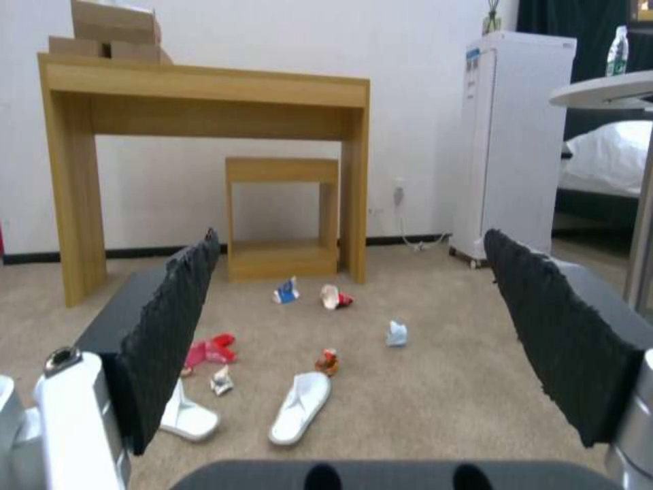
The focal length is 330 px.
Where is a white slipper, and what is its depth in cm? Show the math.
Location: (309, 392)
Edge pixels: (284, 444), (318, 372)
Apparent span = sqrt((318 - 284)**2 + (444 - 372)**2) = 80 px
Real span ~ 21.9 cm
Depth = focal length * real span / apparent span = 330 * 21.9 / 80 = 90.3 cm
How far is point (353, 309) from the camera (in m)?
1.444
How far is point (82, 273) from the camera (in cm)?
146.6
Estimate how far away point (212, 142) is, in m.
2.023
